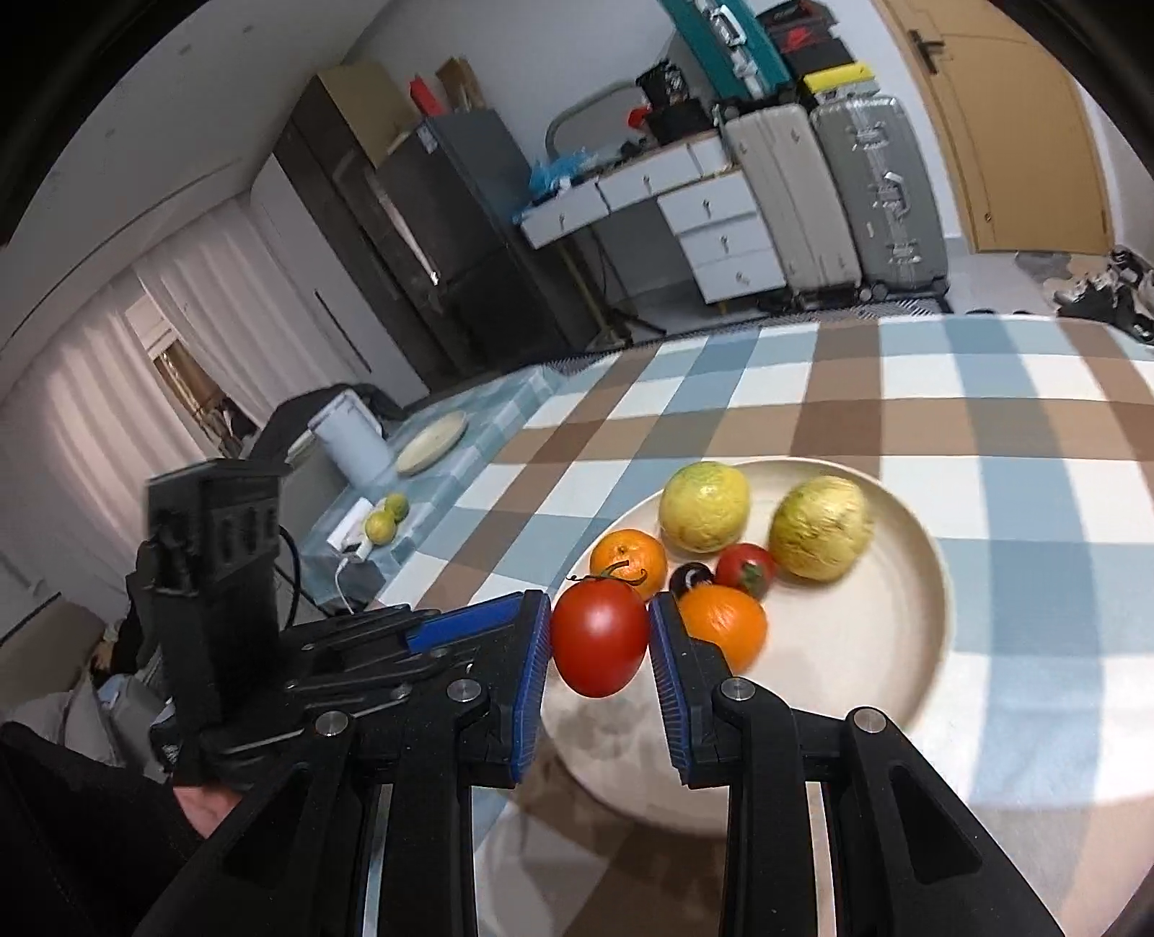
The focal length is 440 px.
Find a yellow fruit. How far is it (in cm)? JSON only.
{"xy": [703, 512], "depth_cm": 22.0}
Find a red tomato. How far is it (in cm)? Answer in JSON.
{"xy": [598, 625], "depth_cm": 11.2}
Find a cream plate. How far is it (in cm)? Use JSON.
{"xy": [438, 437], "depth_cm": 91.6}
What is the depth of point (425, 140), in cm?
142.1
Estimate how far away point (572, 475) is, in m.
0.393
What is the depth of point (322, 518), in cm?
107.4
